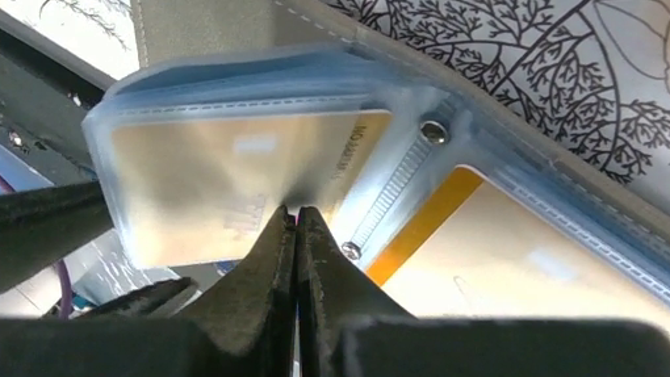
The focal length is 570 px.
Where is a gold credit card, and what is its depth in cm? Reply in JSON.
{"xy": [212, 171], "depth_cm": 12.5}
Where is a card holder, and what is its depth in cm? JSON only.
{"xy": [255, 16], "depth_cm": 12.5}
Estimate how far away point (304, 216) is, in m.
0.134
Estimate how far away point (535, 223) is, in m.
0.108
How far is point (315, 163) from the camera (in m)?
0.127
